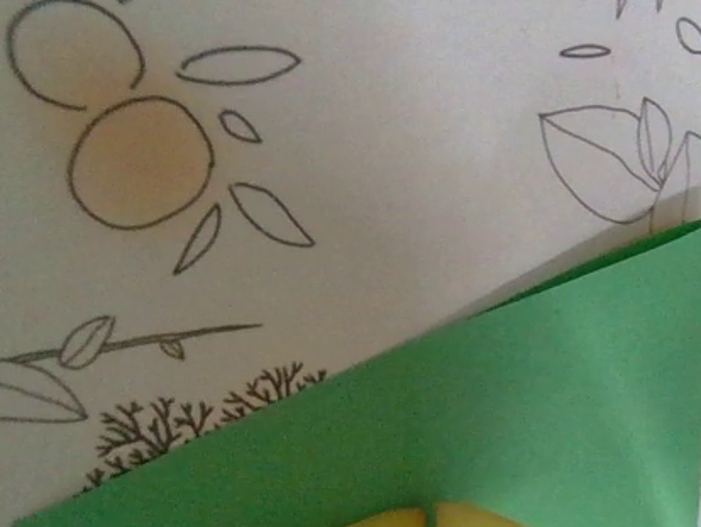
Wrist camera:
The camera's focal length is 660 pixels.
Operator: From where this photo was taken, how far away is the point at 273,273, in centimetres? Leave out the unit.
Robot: 7.0
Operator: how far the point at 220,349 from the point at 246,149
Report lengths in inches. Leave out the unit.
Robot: 0.8
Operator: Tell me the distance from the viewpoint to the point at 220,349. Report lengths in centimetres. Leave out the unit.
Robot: 7.0
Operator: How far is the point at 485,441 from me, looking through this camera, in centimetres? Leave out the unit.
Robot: 9.0
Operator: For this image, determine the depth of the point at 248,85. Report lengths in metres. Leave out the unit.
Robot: 0.064
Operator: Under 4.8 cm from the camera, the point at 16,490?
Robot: Nope.
